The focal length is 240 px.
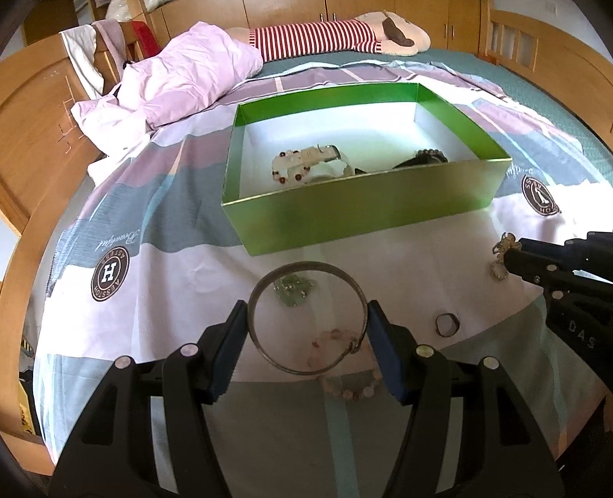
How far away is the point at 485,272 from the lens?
0.581 feet

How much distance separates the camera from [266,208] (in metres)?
0.171

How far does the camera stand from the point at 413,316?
6.67 inches

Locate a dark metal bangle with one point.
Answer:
(267, 280)

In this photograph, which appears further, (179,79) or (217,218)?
(179,79)

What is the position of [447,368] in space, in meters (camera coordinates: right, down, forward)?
(0.048, 0.041, 0.064)

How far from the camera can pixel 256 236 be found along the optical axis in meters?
0.196

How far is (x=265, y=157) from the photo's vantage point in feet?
1.002

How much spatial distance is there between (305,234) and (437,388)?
16.3cm

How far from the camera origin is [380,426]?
0.127 metres

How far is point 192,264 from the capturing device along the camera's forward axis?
0.221 meters

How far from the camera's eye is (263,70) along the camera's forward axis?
63.8 cm

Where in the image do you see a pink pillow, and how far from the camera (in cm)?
(189, 77), 41.9 cm

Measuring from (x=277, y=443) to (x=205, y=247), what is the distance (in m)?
0.192

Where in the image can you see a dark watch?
[427,157]

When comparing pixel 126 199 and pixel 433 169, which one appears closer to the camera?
pixel 433 169

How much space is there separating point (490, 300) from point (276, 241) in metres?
0.200

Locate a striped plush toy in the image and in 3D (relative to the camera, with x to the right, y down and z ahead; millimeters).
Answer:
(326, 38), at (78, -826, 673)

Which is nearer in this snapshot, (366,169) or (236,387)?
(236,387)

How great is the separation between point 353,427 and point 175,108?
2.012ft

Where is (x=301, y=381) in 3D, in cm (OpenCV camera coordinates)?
(-0.4, 9.6, 15.4)

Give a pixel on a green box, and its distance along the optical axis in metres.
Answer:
(345,214), 0.190 metres
